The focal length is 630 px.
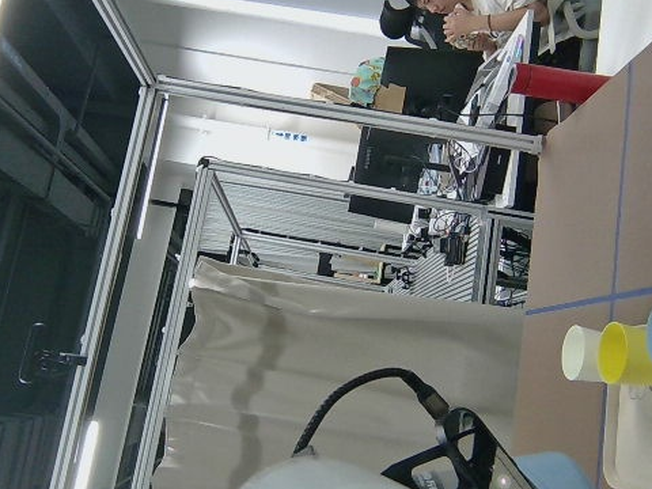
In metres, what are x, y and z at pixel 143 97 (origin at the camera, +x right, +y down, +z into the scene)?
(-0.425, -0.344, 1.440)

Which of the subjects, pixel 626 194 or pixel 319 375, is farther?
pixel 319 375

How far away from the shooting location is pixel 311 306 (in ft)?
6.422

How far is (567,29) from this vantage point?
2454 millimetres

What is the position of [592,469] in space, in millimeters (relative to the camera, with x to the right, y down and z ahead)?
(402, 340, 972)

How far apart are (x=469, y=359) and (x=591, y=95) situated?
972mm

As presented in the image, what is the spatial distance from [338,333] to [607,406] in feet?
3.547

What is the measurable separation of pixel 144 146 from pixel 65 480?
2.462 ft

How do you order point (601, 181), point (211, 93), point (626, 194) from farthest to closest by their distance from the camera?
point (211, 93), point (601, 181), point (626, 194)

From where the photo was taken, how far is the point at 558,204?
1.292 meters

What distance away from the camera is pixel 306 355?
195.7 centimetres

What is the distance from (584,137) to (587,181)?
0.101 m

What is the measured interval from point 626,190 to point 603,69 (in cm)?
53.8

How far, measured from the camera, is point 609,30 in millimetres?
1434

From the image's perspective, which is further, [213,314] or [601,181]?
[213,314]

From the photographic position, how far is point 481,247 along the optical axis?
2031 millimetres

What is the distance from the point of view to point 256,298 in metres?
1.965

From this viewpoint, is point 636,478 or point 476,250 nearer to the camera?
point 636,478

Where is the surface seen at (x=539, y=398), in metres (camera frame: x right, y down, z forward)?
(0.410, 0.296, 1.232)

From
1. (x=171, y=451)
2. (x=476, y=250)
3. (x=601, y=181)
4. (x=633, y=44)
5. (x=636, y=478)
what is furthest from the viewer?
(x=476, y=250)

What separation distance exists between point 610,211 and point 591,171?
0.437 ft

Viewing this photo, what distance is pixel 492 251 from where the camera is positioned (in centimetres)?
202.6

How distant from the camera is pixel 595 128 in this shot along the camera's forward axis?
117.6 centimetres
